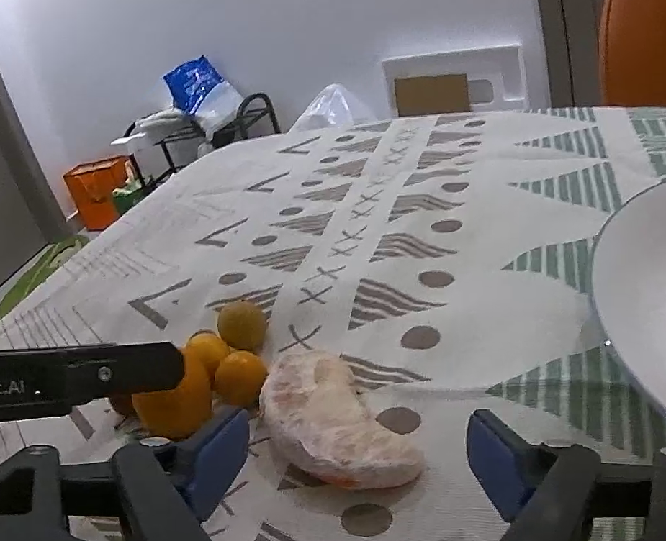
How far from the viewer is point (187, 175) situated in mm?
565

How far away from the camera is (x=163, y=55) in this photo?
6.659 feet

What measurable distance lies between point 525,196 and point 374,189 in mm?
113

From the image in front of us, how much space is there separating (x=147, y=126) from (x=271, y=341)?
196.5cm

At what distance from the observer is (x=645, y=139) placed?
1.183 ft

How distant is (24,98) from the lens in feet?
7.788

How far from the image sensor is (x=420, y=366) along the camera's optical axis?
23.6 centimetres

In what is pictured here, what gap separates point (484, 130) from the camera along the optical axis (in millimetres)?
448

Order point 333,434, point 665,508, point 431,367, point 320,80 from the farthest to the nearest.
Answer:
point 320,80 → point 431,367 → point 333,434 → point 665,508

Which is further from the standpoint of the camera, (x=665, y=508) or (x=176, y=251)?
(x=176, y=251)

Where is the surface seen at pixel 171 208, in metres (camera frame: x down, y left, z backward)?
(-0.058, 0.152, -0.491)

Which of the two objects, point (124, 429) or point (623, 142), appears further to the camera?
point (623, 142)

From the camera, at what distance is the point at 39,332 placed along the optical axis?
1.183ft

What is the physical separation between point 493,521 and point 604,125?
1.176ft

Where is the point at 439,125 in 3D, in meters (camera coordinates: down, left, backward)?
(-0.137, -0.099, -0.489)

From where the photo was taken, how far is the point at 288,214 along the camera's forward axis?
40.1cm

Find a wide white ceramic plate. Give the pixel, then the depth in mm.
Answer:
(665, 246), 224 mm

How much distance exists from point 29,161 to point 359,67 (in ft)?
5.871
